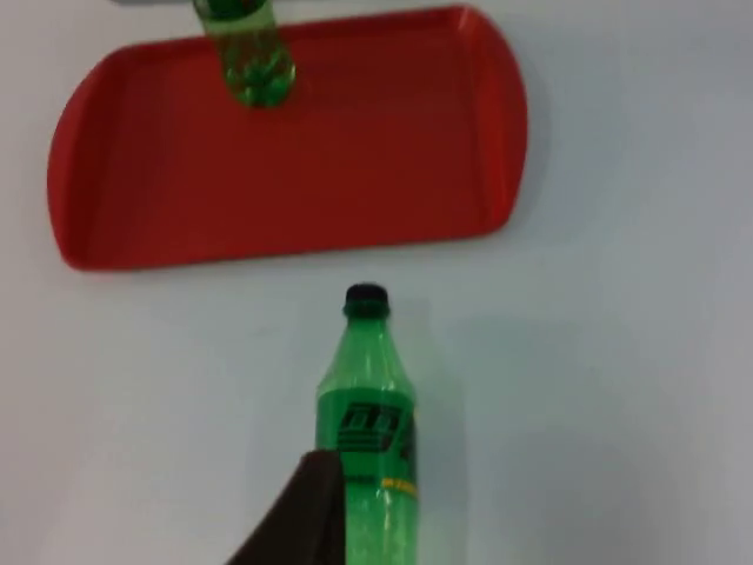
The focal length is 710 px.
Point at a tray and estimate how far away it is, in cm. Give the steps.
Location: (393, 146)
Edge pixels: (49, 161), (525, 116)
Span in the image = √((525 − 49)² + (161 − 116)²) = 478 px
Physical span ≈ 38.4 cm
Distance from the camera = focal length × physical span / span in the image = 710 × 38.4 / 478 = 57.0 cm
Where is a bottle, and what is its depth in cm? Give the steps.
Location: (367, 394)
Edge pixels: (317, 426), (414, 423)
Span in the image = √((414 − 317)² + (426 − 423)²) = 97 px
Physical span ≈ 5.6 cm
Distance from the camera = focal length × physical span / span in the image = 710 × 5.6 / 97 = 41.0 cm
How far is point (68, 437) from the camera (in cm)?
48.8
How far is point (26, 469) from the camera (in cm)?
48.0
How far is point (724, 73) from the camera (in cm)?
57.8
